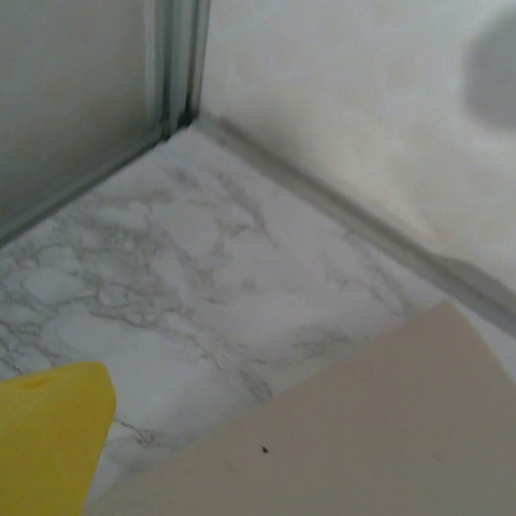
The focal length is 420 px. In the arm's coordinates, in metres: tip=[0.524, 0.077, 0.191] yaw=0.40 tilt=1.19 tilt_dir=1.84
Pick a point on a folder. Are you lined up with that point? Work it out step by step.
Folder: pixel (407, 431)
Where the gripper would land if lowered vertically: (225, 489)
Error right in the picture ~ 0.112 m
Error up in the picture ~ 0.041 m
Picture right, in the arm's axes = (cos(yaw), sin(yaw)) = (cos(0.40), sin(0.40)) = (0.921, 0.389)
Picture up, in the arm's axes = (-sin(yaw), cos(yaw)) = (-0.389, 0.921)
Move = error right * picture right + error up * picture up = 0.112 * (0.921, 0.389) + 0.041 * (-0.389, 0.921) = (0.087, 0.081) m
New position = tip + move = (0.524, 0.077) + (0.087, 0.081) = (0.611, 0.158) m
Length of the move = sqrt(0.087**2 + 0.081**2) = 0.119 m
Lined up (within 0.02 m)? 0.119 >= 0.02, so no
